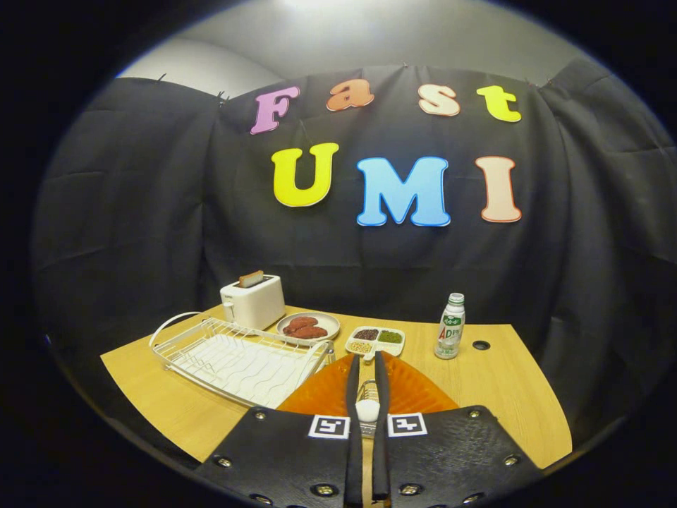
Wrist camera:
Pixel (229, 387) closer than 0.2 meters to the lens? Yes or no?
No.

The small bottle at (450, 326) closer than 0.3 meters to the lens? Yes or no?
No.

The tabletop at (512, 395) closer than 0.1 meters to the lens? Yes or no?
No.

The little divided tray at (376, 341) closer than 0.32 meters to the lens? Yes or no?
No.

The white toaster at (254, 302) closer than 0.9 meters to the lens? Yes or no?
Yes.

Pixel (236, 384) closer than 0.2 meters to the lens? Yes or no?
No.

